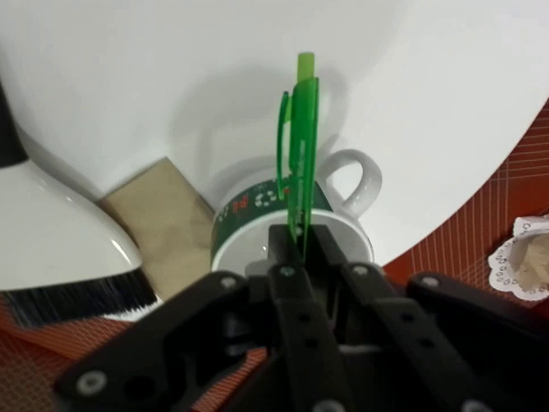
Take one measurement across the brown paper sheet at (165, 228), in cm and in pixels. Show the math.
Real size ≈ 7.8 cm
Edges: (138, 247), (205, 202)
Apparent size = √((205 − 138)² + (247 − 202)²) = 81 px
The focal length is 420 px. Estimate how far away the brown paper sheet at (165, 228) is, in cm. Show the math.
Distance = focal length × real size / apparent size = 420 × 7.8 / 81 = 40.4 cm
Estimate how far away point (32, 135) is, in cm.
33.3
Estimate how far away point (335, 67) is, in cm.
31.5
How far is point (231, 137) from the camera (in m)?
0.342
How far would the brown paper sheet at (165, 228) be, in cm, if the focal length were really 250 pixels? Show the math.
Distance = focal length × real size / apparent size = 250 × 7.8 / 81 = 24.1 cm
